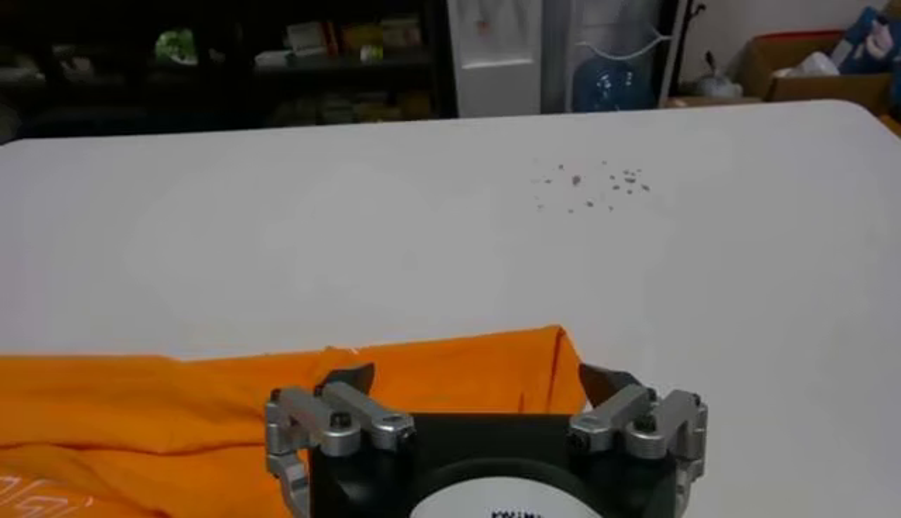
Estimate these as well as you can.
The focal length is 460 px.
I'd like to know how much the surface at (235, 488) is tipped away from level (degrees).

8 degrees

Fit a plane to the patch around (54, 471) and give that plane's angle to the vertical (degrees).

76 degrees

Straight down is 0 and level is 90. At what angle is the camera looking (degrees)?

46 degrees

